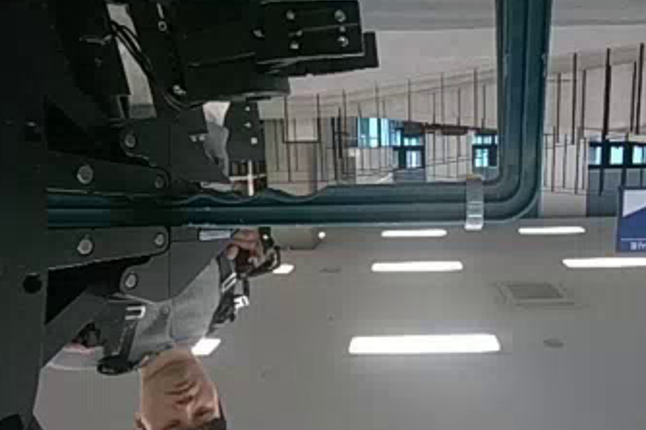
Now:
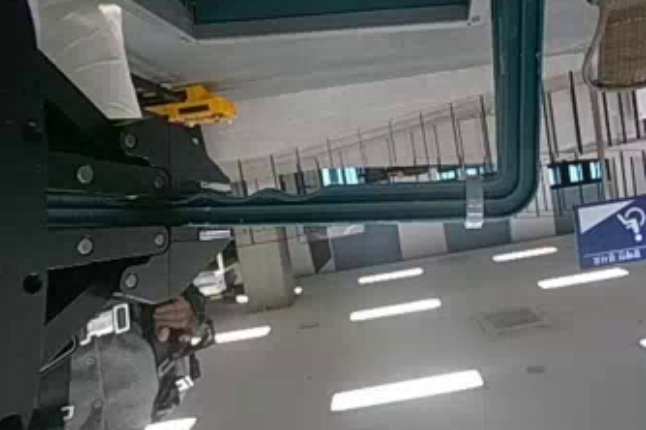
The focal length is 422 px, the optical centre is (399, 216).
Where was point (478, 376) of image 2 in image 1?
[495, 341]
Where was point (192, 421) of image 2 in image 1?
[217, 342]
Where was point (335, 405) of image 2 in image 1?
[353, 348]
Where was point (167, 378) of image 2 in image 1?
[225, 295]
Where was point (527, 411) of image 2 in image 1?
[541, 381]
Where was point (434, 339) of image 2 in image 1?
[453, 300]
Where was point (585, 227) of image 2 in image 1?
[627, 210]
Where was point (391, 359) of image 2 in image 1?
[410, 313]
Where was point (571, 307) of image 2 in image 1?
[595, 288]
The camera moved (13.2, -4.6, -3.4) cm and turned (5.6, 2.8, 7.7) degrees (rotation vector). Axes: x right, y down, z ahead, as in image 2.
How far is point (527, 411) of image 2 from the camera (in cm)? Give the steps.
Match in image 1: (541, 381)
Lens distortion: small
Corrected for the turn = (541, 381) rotated by (-5.6, -2.8, -7.7) degrees = (548, 407)
Shift in x = 548 - 527 = 21 px
Pixels from centre = 548 - 399 = 149 px
Depth = (focal length * move right - pixels from centre * move ahead) / shift = (422 * 13.2 - 149 * (-3.4)) / 21 = (5570.4 - (-506.6)) / 21 = 6077 / 21 = 289.4 cm
